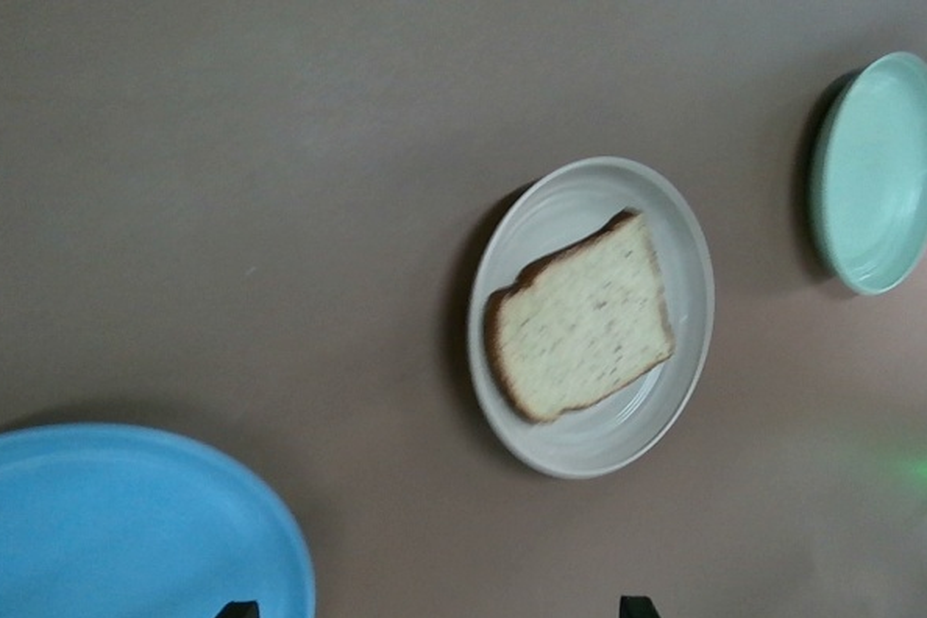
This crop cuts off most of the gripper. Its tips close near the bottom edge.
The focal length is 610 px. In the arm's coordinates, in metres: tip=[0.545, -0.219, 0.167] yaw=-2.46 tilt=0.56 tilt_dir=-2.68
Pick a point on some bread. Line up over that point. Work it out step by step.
Bread: pixel (579, 326)
Spot straight below the gripper: (283, 446)
Gap right in the picture ≈ 0.181 m
Gap up in the picture ≈ 0.050 m
Picture right, in the arm's axes = (cos(yaw), sin(yaw)) = (cos(-2.46), sin(-2.46)) = (-0.777, -0.630)
Picture up, in the arm's axes = (-sin(yaw), cos(yaw)) = (0.630, -0.777)
Move = gap right × picture right + gap up × picture up = 0.181 × (-0.777, -0.630) + 0.050 × (0.630, -0.777) = (-0.109, -0.153) m
New position = tip + move = (0.545, -0.219) + (-0.109, -0.153) = (0.436, -0.372) m
Distance to move = √((-0.109)² + (-0.153)²) = 0.188 m
Lined up before the move (within 0.02 m)? 0.188 ≥ 0.02, so no
